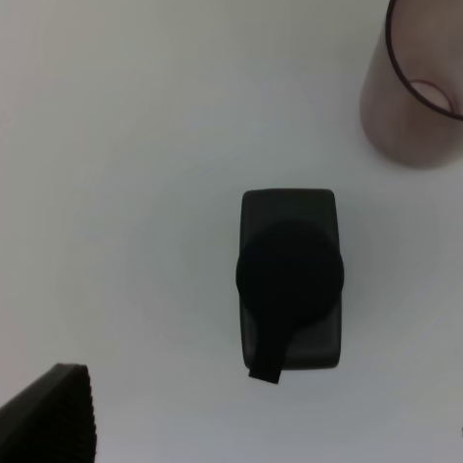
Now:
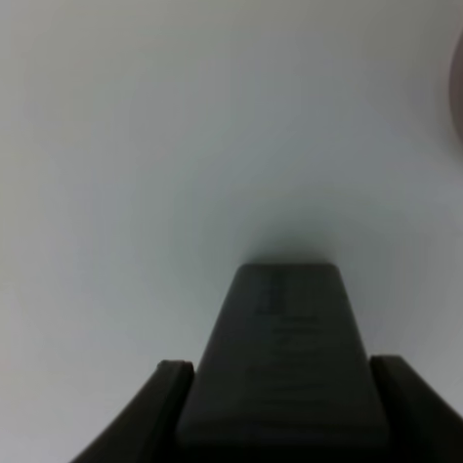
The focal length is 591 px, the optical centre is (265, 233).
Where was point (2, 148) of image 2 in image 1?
[120, 157]
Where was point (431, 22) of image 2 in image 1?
[351, 91]
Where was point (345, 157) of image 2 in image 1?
[309, 160]
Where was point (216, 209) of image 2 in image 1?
[238, 189]
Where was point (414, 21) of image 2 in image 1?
[342, 90]
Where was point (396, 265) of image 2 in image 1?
[341, 220]
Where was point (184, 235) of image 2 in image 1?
[219, 204]
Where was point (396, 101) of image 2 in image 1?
[335, 130]
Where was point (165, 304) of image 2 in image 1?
[207, 245]
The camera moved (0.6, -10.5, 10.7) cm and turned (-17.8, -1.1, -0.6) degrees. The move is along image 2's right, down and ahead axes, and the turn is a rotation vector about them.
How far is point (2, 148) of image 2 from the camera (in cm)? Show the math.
In image 1: (120, 157)
Lens distortion: small
Without the rotation = (120, 157) rotated by (17.8, 1.1, 0.6) degrees = (121, -45)
Shift in y = -45 - 148 = -193 px
Pixels from centre = -45 - 233 = -278 px
Depth = (focal length * move down - pixels from centre * move ahead) / shift = (591 * (-10.5) - (-278) * 10.7) / (-193) = (-6205.5 - (-2974.6)) / (-193) = -3230.9 / (-193) = 16.7 cm
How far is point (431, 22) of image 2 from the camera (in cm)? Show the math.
In image 1: (351, 91)
Lens distortion: small
Without the rotation = (351, 91) rotated by (17.8, 1.1, 0.6) degrees = (378, -126)
Shift in y = -126 - 22 = -148 px
Pixels from centre = -126 - 233 = -359 px
Depth = (focal length * move down - pixels from centre * move ahead) / shift = (591 * (-10.5) - (-359) * 10.7) / (-148) = (-6205.5 - (-3841.3)) / (-148) = -2364.2 / (-148) = 16.0 cm
